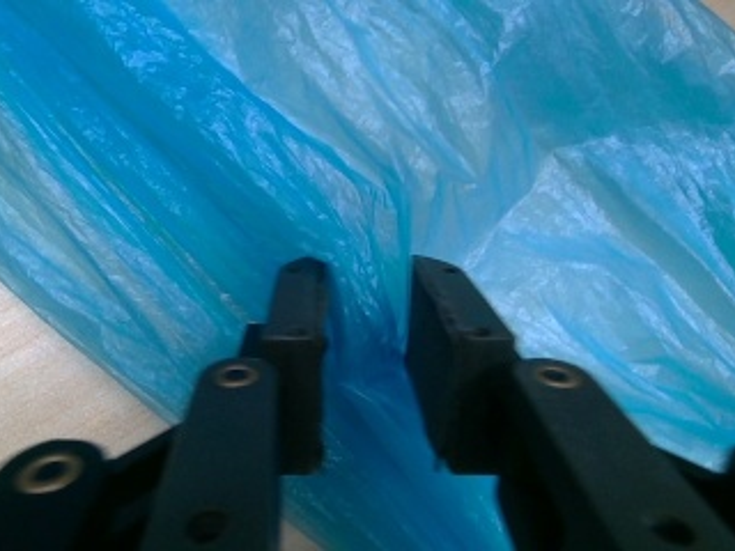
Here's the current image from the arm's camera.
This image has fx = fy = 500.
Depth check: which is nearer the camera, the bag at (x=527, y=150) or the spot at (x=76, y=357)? The spot at (x=76, y=357).
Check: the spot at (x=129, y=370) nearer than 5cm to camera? No.
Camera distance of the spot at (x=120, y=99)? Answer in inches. 4.6in.
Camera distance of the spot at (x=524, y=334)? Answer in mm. 125mm.
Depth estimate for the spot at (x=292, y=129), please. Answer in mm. 133mm.
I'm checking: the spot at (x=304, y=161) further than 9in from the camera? No.
